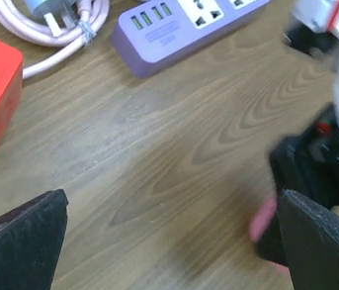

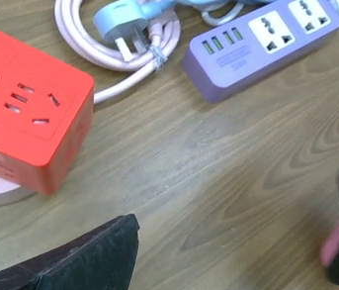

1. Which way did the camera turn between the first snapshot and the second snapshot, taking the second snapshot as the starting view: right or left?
Right.
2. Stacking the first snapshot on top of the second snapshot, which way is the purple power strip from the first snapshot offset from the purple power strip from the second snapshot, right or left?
Left.
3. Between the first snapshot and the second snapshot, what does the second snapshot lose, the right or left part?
Right.
